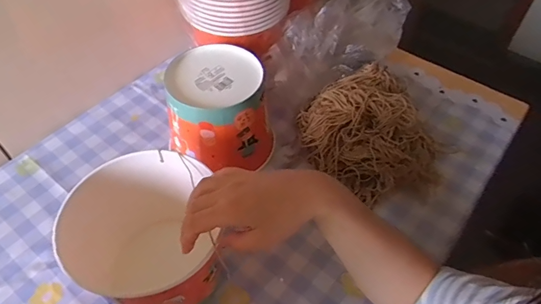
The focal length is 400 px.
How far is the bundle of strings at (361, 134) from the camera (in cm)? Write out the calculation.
Endpoints: (350, 74), (422, 193)
Real size ≈ 20.9 cm
Size in pixels = √((422 − 350)² + (193 − 74)²) = 139 px
Depth = focal length × real size ÷ size in pixels = 400 × 20.9 ÷ 139 = 60.1 cm
